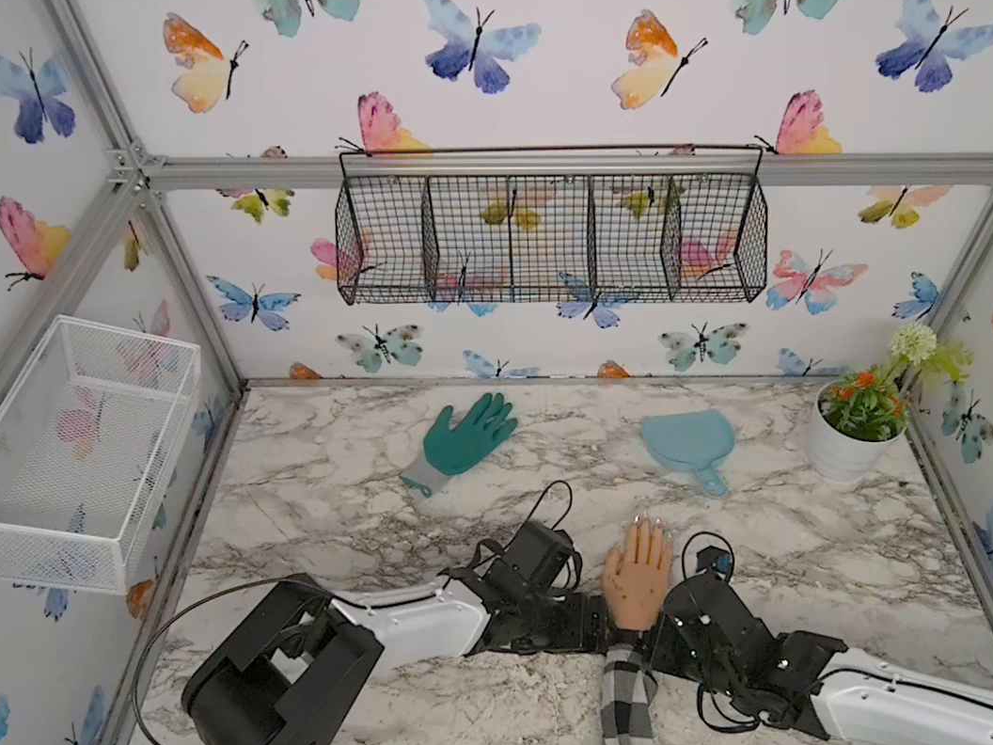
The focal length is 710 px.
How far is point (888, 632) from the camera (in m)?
0.95
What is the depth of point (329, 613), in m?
0.52
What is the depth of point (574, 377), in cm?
128.6
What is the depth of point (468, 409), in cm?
118.9
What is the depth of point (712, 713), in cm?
87.8
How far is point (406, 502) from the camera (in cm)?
108.0
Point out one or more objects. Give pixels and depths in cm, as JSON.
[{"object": "white plant pot", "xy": [859, 433], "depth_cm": 102.8}, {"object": "artificial green flowering plant", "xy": [853, 404], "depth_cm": 97.3}, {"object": "green grey work glove", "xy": [449, 450], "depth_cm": 113.5}]
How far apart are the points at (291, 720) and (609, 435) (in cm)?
77.8
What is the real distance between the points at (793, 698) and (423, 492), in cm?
64.0
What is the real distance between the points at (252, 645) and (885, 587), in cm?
84.2
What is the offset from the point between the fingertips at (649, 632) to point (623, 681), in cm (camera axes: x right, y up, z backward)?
-3.5, -5.1, 2.8
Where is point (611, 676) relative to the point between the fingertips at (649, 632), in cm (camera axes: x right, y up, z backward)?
-4.8, -4.8, 1.9
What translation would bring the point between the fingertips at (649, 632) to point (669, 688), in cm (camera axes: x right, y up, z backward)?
3.0, -7.8, -2.9
